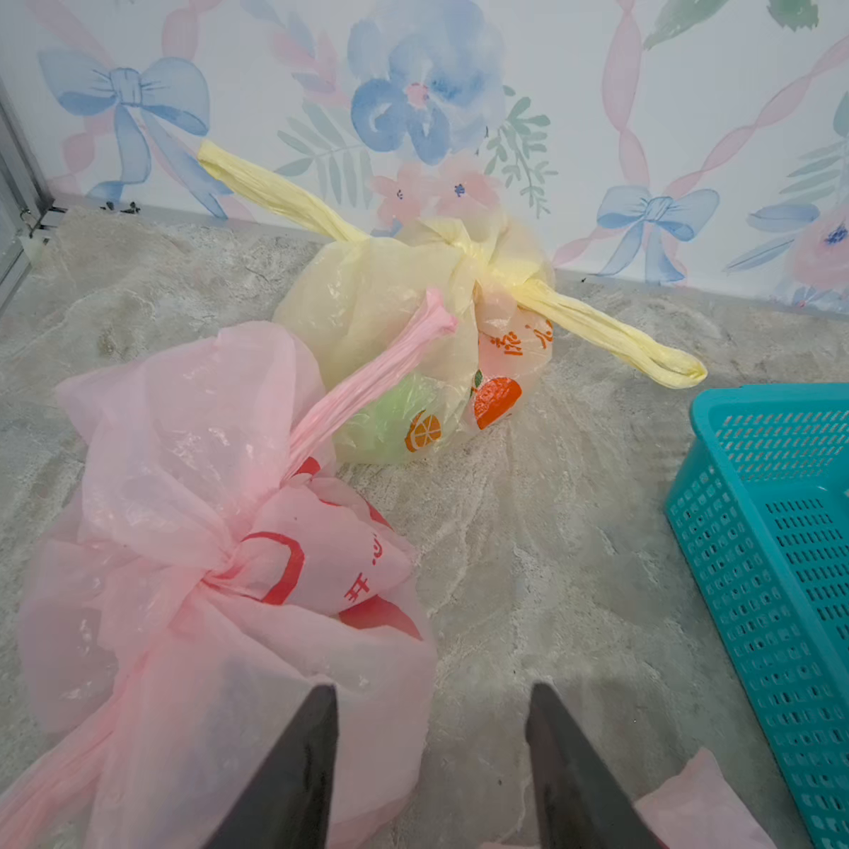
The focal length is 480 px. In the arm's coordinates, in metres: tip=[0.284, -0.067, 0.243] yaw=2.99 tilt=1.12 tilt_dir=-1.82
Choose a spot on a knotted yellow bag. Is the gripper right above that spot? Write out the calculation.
Knotted yellow bag: pixel (390, 308)
Going straight down, the gripper lands at: (356, 772)
Gap right in the image ≈ -0.008 m (measured parallel to the ground, though from here the point appears right of the landing spot)
Gap up in the image ≈ 0.224 m
Image right, in the arm's axes = (cos(yaw), sin(yaw)) = (cos(2.99), sin(2.99)) = (-0.989, 0.151)
Image up, in the arm's axes = (-sin(yaw), cos(yaw)) = (-0.151, -0.989)
Move = gap right × image right + gap up × image up = -0.008 × (-0.989, 0.151) + 0.224 × (-0.151, -0.989) = (-0.026, -0.223) m
Goal = tip + move = (0.284, -0.067) + (-0.026, -0.223) = (0.258, -0.290) m
Length of the move = √((-0.026)² + (-0.223)²) = 0.225 m
Lined up (within 0.02 m)? 0.225 ≥ 0.02, so no
